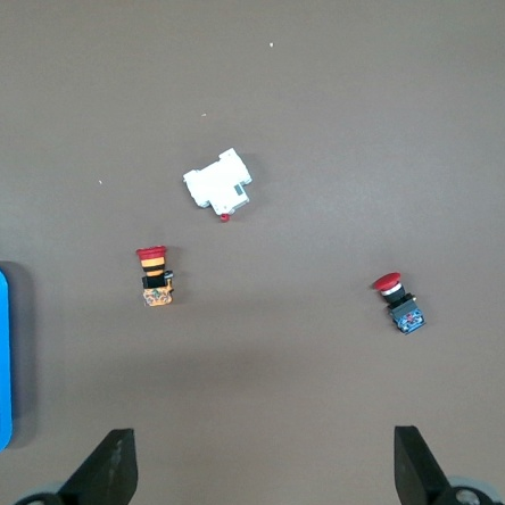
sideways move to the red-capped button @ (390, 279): right: 142 millimeters
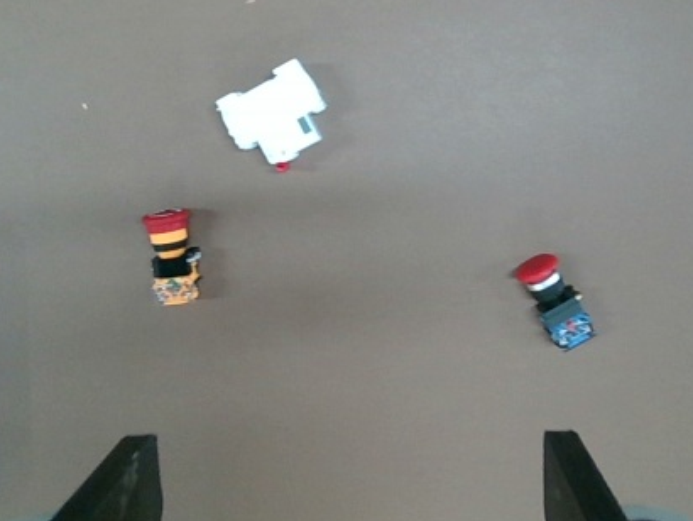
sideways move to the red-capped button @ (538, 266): right: 137 millimeters
